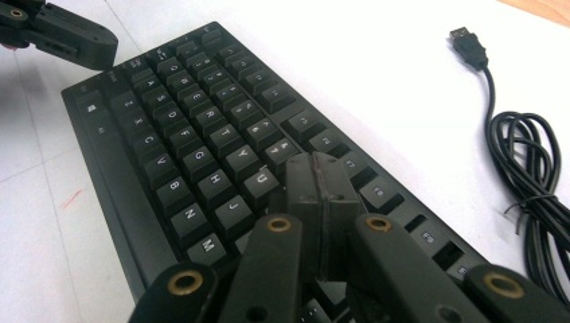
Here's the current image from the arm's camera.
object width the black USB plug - 0.016 metres.
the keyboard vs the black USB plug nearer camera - The keyboard.
